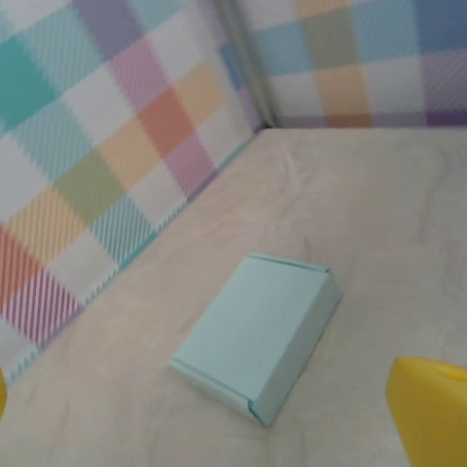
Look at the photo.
Prompt: How far is the pale teal paper box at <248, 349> in front of your fingers, counting only the gripper's forward direction? In cm, please. A rough figure will do.
Response: Approximately 20cm.

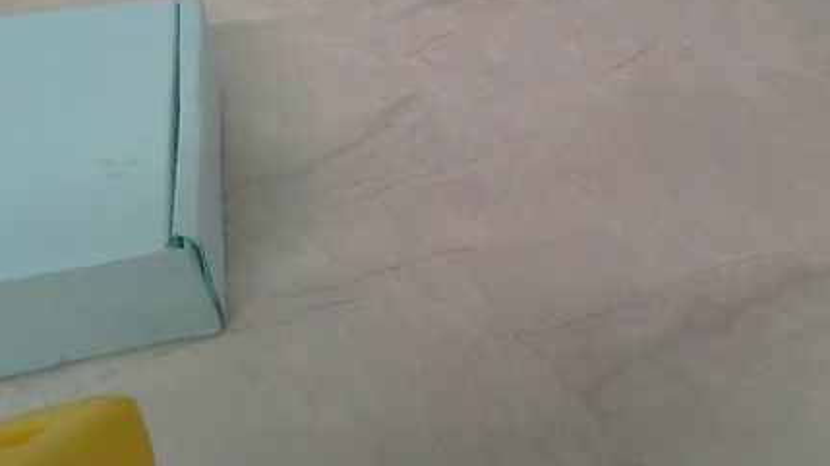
Prompt: How far is the pale teal paper box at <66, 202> in front of your fingers, counting only the gripper's forward direction? In cm, please. A rough figure will do.
Response: Approximately 10cm.

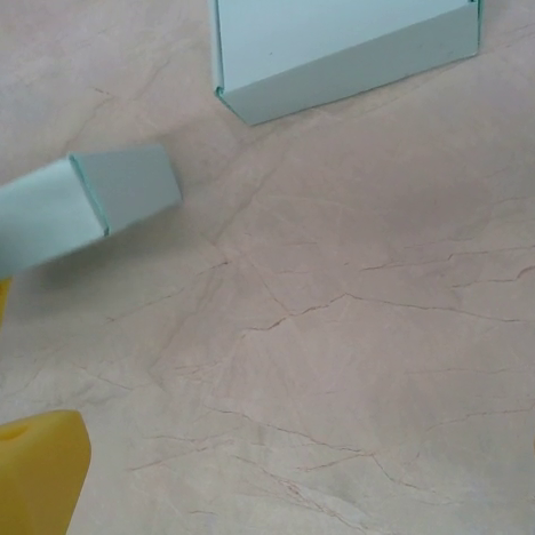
Prompt: How far is the pale teal paper box at <294, 48> in front of your fingers, counting only the gripper's forward direction? In cm, please. A rough figure will do.
Response: Approximately 21cm.

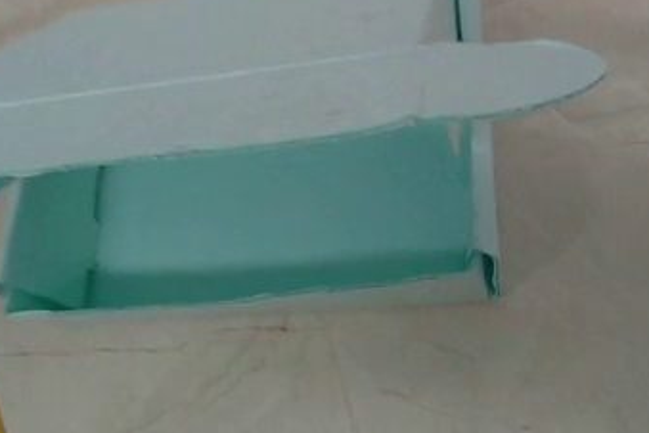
Prompt: How far is the paper box at <270, 140> in front of your fingers, counting only the gripper's forward direction? In cm, please. A rough figure will do.
Response: Approximately 4cm.

